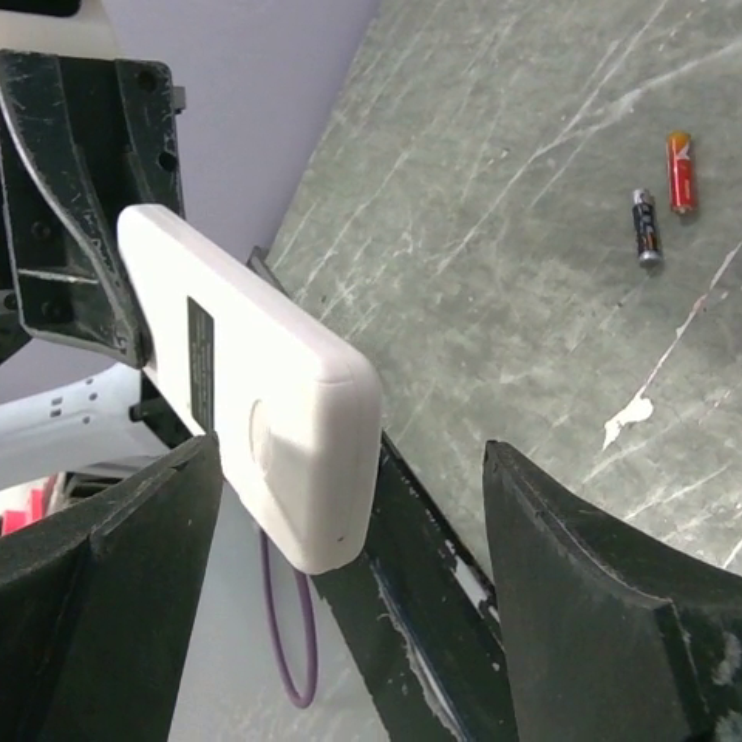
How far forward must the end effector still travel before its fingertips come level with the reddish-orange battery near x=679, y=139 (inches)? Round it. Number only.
9
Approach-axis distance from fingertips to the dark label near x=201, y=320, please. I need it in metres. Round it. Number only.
0.03
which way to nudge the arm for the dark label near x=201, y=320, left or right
left
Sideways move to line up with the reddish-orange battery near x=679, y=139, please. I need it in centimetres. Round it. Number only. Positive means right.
+16
